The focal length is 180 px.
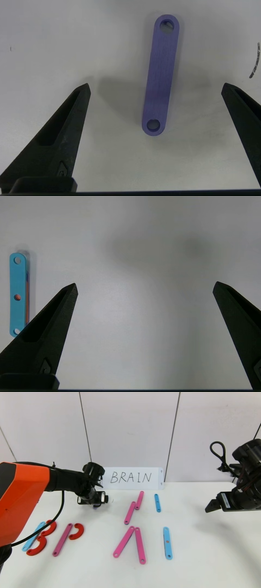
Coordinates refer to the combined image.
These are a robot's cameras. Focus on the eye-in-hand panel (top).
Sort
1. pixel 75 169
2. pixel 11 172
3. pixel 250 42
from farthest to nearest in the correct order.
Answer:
pixel 75 169 > pixel 250 42 > pixel 11 172

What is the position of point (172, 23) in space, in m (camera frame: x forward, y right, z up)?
(0.124, 0.030, 0.054)

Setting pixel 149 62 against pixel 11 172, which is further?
pixel 149 62

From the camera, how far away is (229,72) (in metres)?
0.13

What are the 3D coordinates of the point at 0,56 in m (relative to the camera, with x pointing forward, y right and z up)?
(0.145, -0.102, 0.032)

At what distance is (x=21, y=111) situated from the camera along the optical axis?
0.15 m

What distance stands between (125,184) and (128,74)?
9.1cm

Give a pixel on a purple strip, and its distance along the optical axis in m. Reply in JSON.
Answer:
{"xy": [161, 76], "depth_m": 0.126}

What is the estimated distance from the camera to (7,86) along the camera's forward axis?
147 millimetres

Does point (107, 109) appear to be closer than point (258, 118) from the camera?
No

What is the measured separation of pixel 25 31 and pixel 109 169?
0.13 metres

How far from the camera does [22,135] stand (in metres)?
0.15

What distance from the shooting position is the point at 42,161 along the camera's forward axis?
0.07m

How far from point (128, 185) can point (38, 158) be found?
97 mm

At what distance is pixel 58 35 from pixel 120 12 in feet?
0.17

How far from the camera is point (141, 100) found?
138mm

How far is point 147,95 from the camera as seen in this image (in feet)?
0.42

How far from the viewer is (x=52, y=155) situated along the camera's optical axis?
72 millimetres
